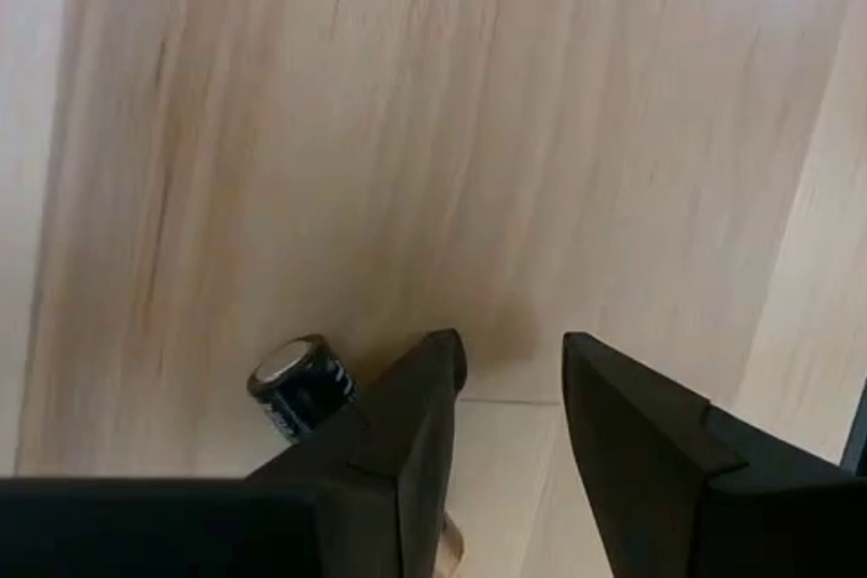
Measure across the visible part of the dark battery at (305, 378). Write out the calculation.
Actual size ≈ 1.4 cm
Edge pixels: (265, 411), (335, 356)
Apparent size = √((335 - 265)² + (411 - 356)²) = 89 px
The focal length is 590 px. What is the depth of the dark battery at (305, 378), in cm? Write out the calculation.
Depth = focal length × actual size / apparent size = 590 × 1.4 / 89 = 9.3 cm
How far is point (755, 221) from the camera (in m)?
0.126
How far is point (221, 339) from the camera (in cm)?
9.5
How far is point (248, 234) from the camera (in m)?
0.092
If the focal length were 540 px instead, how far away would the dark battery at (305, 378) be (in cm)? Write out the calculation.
Depth = focal length × actual size / apparent size = 540 × 1.4 / 89 = 8.5 cm
